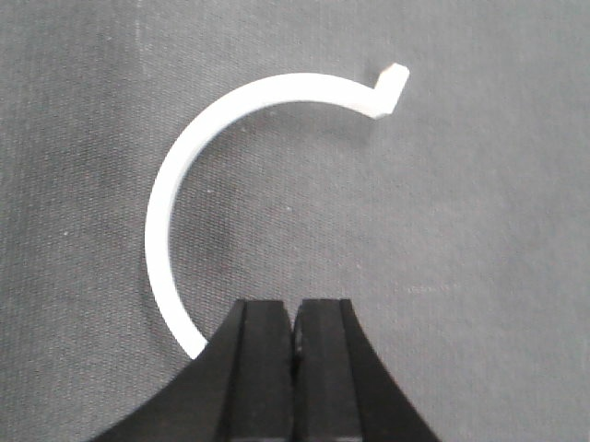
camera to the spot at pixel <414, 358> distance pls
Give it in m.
0.24 m
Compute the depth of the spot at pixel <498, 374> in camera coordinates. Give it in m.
0.25 m
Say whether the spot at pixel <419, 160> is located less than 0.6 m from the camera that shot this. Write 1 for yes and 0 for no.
1
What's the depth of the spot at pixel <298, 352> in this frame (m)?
0.09 m
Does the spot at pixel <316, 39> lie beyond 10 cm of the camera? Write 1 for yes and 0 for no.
1
